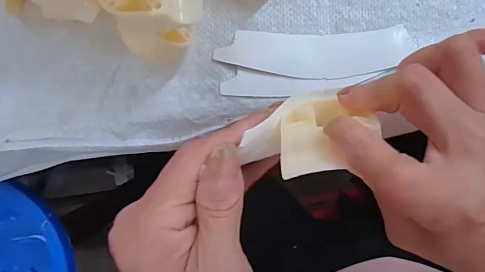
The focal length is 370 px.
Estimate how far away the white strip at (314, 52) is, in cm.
28.4
